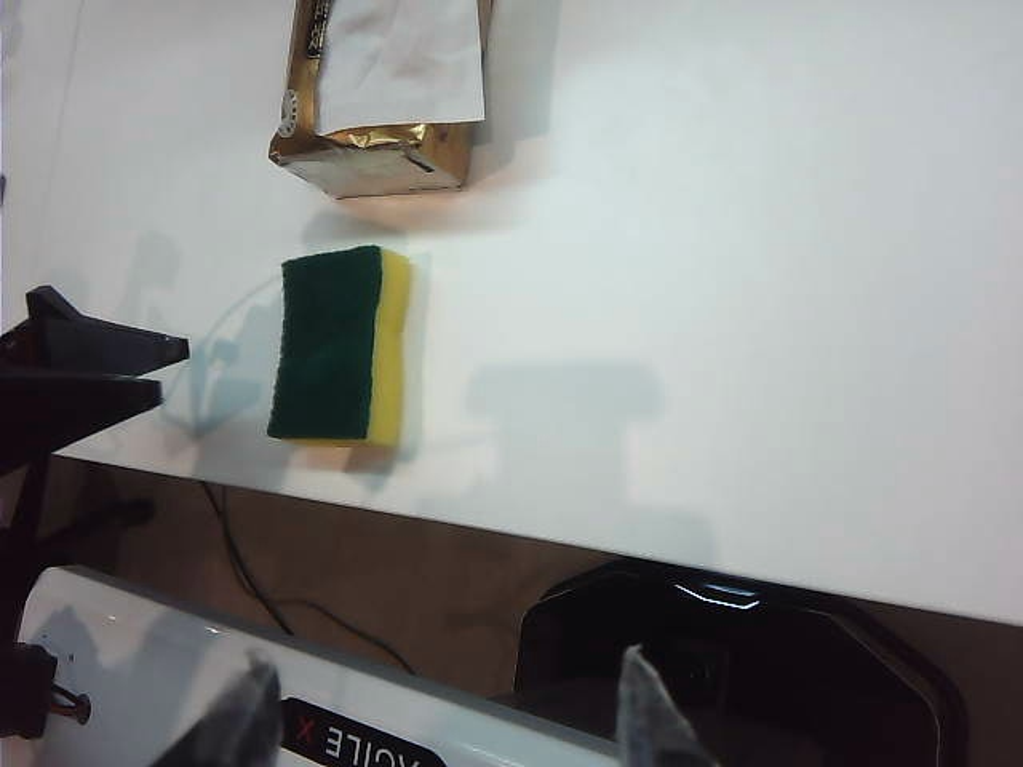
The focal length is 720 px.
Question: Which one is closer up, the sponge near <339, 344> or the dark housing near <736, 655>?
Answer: the sponge

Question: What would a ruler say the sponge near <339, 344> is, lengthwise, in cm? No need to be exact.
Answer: 10 cm

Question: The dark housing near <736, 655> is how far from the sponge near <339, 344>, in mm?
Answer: 747 mm

